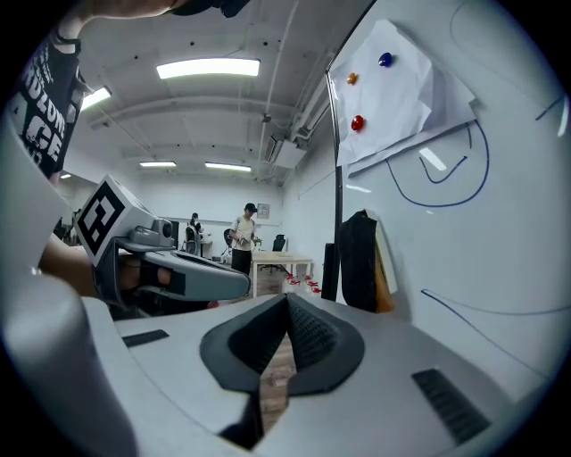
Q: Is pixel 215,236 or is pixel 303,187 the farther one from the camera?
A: I think pixel 215,236.
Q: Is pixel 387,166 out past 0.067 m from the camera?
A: yes
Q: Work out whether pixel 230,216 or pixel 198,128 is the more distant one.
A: pixel 230,216
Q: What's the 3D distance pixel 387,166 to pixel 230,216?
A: roughly 4.54 m
